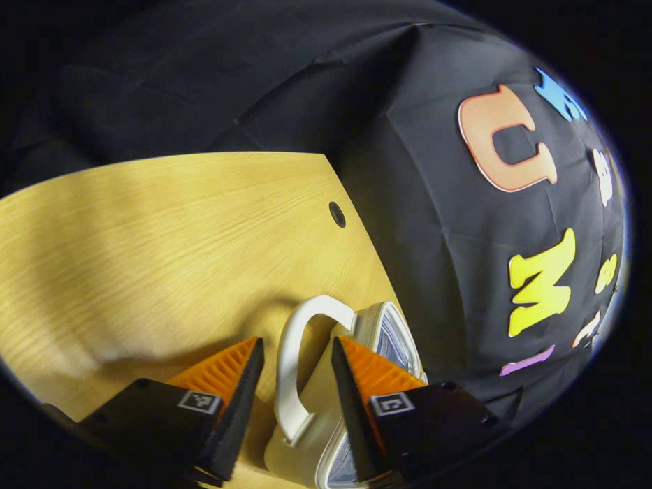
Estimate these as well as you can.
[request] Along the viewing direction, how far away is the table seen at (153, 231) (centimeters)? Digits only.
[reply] 9.9
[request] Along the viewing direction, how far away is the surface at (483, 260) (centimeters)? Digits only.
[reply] 44.5
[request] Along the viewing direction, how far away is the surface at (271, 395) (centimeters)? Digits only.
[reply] 12.3
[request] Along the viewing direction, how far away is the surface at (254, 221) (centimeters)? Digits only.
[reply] 18.3
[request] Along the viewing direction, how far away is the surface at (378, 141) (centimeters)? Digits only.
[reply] 41.8
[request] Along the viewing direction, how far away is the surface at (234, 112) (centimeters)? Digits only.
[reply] 37.5
